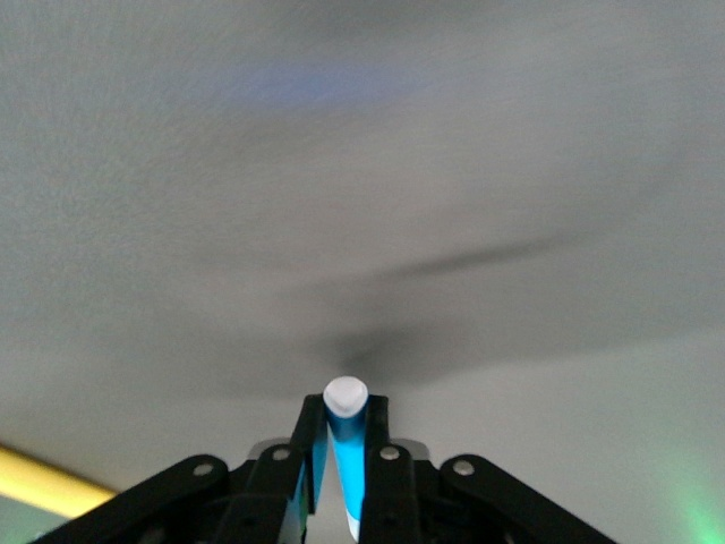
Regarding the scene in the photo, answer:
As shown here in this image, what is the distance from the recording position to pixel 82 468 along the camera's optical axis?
21.5 centimetres

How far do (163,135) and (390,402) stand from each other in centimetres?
13.0

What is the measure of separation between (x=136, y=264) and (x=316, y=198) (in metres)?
0.058

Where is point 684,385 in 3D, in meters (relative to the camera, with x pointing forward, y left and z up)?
(0.178, -0.131, -0.046)

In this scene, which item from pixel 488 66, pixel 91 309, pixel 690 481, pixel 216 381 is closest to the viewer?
pixel 488 66

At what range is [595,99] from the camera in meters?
0.098

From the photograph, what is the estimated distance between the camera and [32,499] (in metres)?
0.210

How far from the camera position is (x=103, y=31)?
8.8 centimetres

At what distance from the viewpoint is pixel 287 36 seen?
8.8cm

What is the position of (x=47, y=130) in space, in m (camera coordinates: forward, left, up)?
(0.101, 0.074, 0.033)

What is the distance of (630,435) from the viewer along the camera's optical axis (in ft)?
0.675

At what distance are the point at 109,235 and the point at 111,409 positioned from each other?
96 mm

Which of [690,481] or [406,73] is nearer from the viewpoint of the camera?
[406,73]

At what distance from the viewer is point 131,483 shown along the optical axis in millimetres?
227

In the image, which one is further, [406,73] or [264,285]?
[264,285]

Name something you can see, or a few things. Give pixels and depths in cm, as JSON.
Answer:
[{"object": "blue marker", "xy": [348, 448], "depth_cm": 14.7}]

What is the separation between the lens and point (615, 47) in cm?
9.1

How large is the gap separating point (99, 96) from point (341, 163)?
0.056 meters
